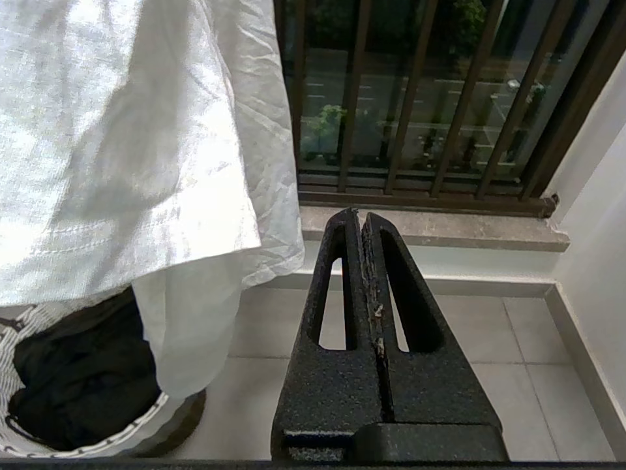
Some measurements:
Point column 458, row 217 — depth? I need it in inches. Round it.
Roughly 46 inches from the viewpoint.
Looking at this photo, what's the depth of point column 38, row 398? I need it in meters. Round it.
0.76 meters, roughly.
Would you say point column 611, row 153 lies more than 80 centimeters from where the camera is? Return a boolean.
True
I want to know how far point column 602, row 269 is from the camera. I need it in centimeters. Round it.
It's 108 centimeters away.
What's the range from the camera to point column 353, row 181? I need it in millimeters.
Point column 353, row 181 sits about 1170 millimeters away.
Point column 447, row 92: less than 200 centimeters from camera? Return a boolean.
True
